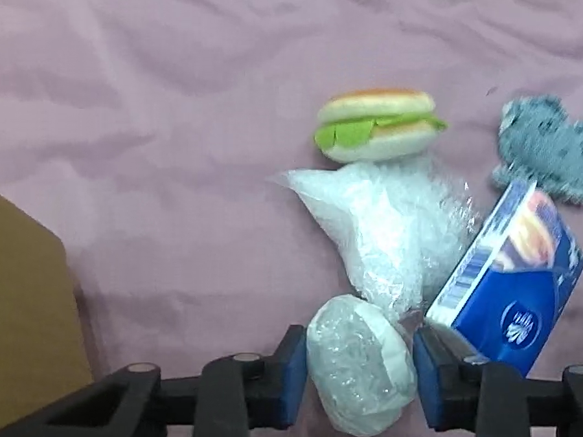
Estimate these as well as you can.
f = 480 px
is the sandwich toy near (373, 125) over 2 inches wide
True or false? false
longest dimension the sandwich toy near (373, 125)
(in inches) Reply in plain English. Roughly 2.1 inches.
